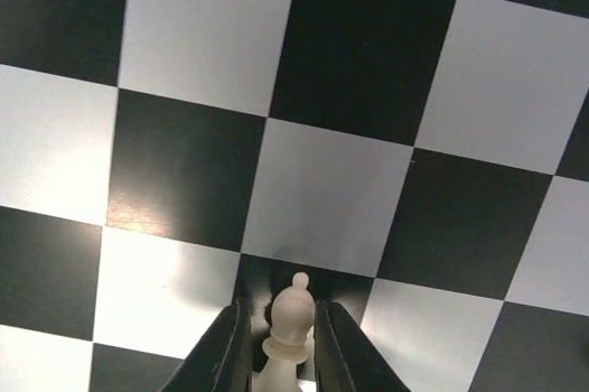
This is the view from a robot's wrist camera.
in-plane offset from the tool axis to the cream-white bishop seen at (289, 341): 0.002 m right, 0.008 m down.
